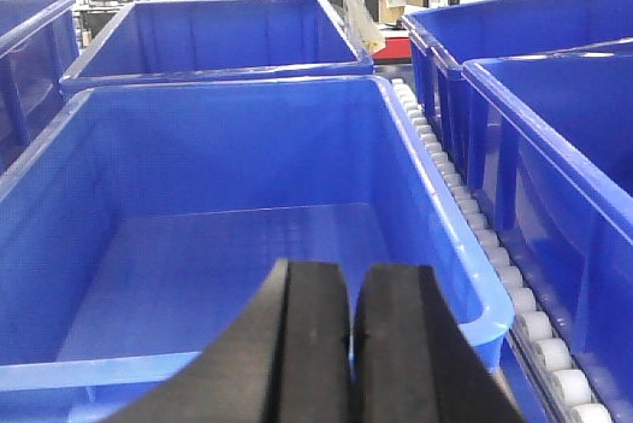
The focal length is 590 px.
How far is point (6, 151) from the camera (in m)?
0.807
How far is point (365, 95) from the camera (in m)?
0.643
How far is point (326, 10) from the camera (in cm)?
95.3
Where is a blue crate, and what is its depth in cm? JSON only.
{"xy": [236, 39], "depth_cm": 104.3}
